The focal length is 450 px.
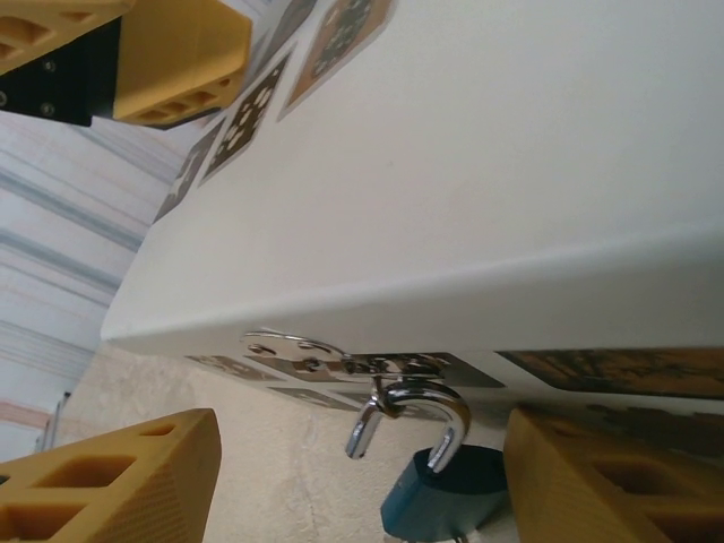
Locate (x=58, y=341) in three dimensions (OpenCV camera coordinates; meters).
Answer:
(-0.446, 0.107, 0.654)

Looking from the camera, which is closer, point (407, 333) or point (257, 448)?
point (407, 333)

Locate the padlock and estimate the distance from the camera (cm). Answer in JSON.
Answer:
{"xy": [436, 506], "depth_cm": 9.8}

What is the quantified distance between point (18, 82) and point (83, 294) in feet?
1.97

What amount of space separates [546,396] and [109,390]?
498mm

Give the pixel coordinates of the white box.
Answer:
(475, 170)

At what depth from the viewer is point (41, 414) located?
0.66m

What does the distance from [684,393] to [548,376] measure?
0.057 ft

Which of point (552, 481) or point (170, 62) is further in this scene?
point (170, 62)

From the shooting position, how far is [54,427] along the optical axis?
611 mm

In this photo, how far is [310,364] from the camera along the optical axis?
0.331 ft

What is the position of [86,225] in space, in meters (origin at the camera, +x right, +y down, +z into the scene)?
(-0.400, -0.063, 0.648)

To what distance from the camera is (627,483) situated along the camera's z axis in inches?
2.89

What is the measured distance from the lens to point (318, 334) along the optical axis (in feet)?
0.26

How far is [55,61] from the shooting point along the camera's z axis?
0.16 meters

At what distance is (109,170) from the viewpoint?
65.0 cm

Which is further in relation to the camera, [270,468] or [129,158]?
[129,158]

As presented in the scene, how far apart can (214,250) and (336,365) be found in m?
0.04

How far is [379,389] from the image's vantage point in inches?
3.60
